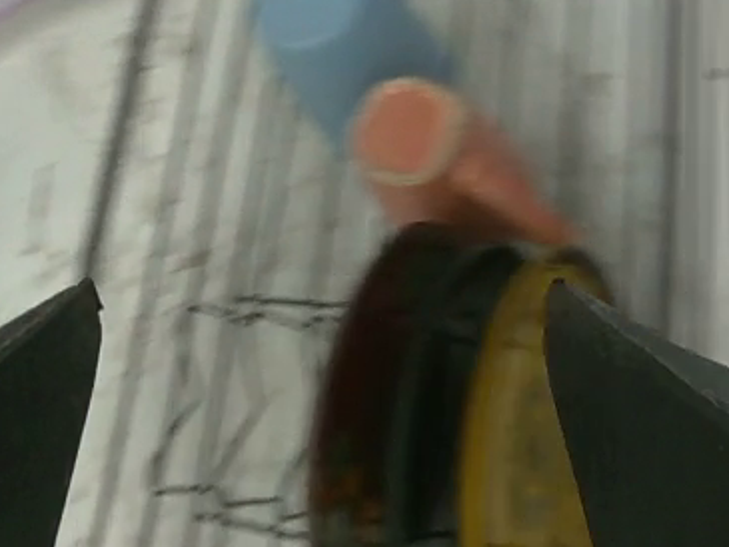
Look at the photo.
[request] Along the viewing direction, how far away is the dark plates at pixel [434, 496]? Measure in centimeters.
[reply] approx. 24.0 cm
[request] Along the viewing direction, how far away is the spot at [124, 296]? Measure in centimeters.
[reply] approx. 45.8 cm
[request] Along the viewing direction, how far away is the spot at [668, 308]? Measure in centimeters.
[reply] approx. 35.4 cm
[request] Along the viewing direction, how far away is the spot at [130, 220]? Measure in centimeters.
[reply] approx. 46.8 cm
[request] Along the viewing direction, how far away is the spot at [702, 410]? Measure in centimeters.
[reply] approx. 9.1 cm
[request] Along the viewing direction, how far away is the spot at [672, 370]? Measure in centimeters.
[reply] approx. 10.3 cm
